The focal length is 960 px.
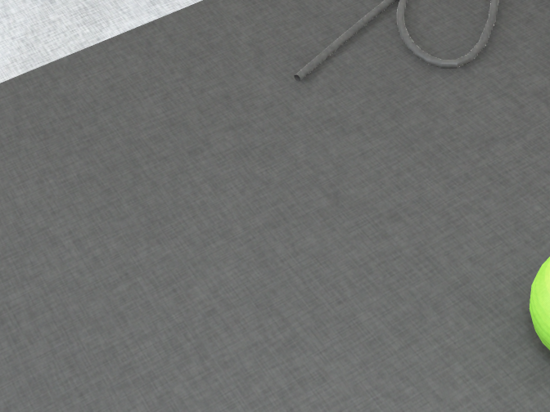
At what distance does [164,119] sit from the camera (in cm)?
62.2

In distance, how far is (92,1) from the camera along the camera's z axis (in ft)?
7.746

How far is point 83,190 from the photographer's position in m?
0.584

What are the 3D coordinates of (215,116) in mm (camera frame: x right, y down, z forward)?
(-38, -58, 619)

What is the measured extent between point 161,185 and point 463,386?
8.76 inches

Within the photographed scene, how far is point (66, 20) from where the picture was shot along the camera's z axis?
2.313 meters

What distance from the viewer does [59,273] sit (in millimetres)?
539

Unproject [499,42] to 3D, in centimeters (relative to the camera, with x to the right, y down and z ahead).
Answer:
(15.0, -10.9, 64.0)

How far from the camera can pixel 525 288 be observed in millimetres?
494

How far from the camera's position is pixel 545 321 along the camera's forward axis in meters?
0.435

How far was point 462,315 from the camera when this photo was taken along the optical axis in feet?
1.597

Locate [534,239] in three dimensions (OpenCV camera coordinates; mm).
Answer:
(140, 18, 516)

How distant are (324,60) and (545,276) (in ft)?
0.853

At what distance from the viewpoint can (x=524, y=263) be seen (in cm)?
50.6
